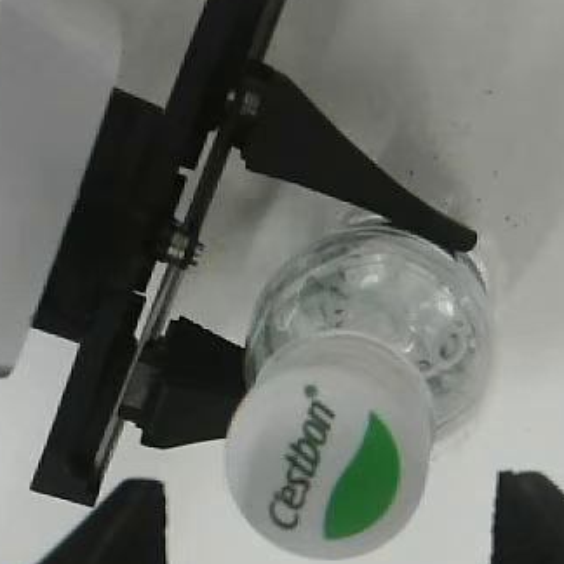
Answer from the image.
Along where the gripper points, the separation between its tips and the cap at pixel (331, 469) is 1.1 cm.
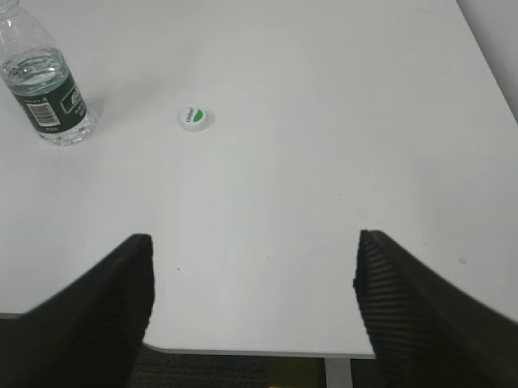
Along where the gripper points, the separation between its tips and the table leg at pixel (338, 371) is 17.2 cm.
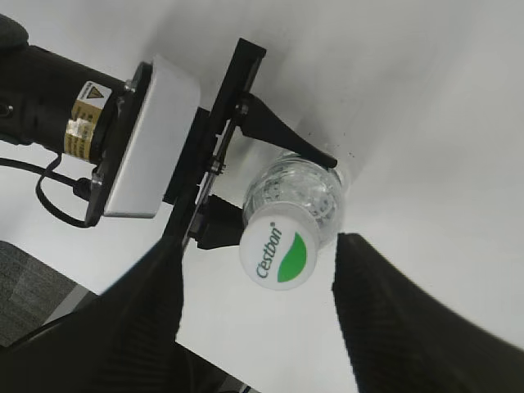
Along where the gripper points, the separation between its tips and the cap at pixel (278, 253) is 3.3 cm.
